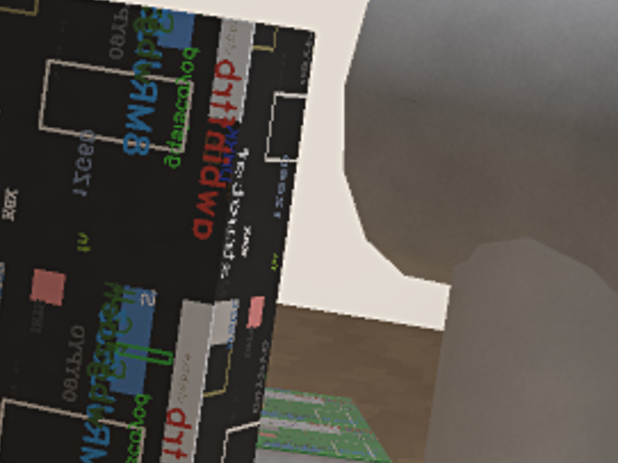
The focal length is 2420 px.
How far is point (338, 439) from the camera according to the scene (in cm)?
116.2

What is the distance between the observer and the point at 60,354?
2.949 feet

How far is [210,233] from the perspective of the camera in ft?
2.875

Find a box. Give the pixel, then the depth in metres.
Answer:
[58,261], 0.898 metres

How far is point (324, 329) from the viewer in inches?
68.14
